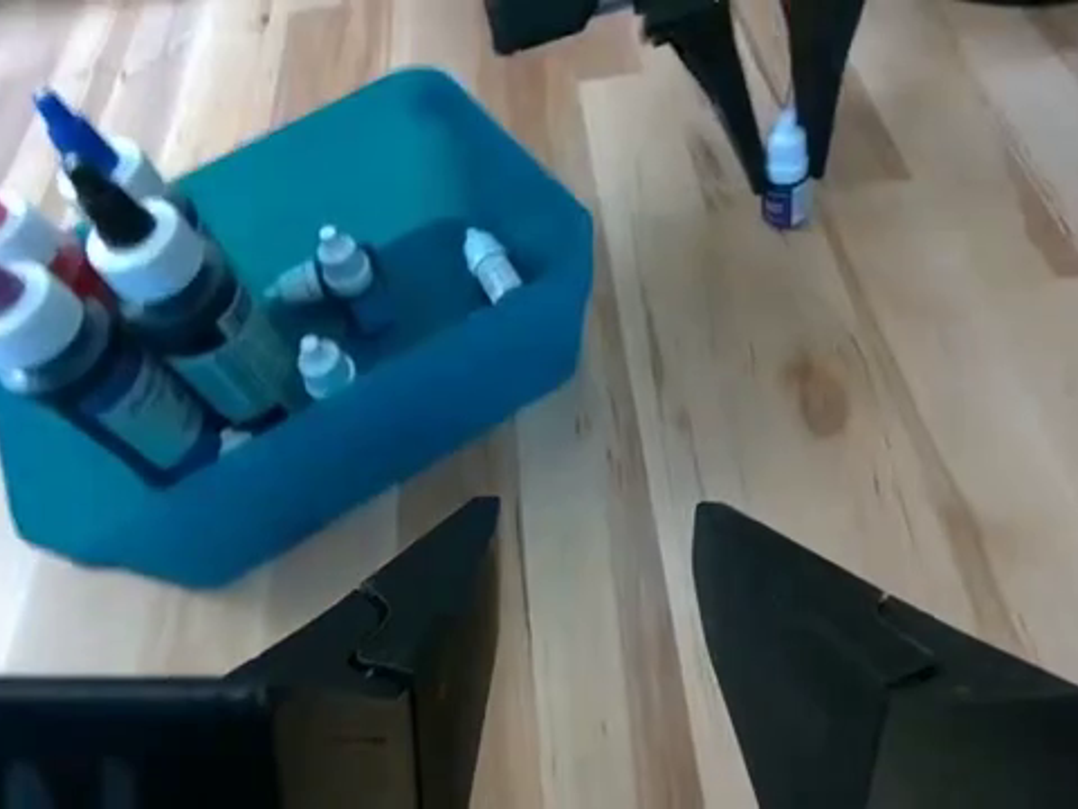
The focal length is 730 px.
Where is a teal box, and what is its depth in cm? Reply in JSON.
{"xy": [396, 167], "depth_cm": 31.8}
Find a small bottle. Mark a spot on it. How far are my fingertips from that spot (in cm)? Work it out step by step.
Where the fingertips would meet: at (611, 538), depth ≈ 11.0 cm
Small bottle: at (192, 313), depth ≈ 21.8 cm
Ahead = object depth - fingertip depth = 21.8 - 11.0 = 10.8 cm
Right of the fingertips ≈ -11.6 cm
Down from the fingertips ≈ -4.8 cm
Distance = sqrt(ahead^2 + right^2 + down^2) = sqrt(10.8^2 + (-11.6)^2 + (-4.8)^2) = 16.6 cm
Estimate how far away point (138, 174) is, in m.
0.223
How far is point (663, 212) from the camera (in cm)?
31.3
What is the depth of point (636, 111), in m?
0.350
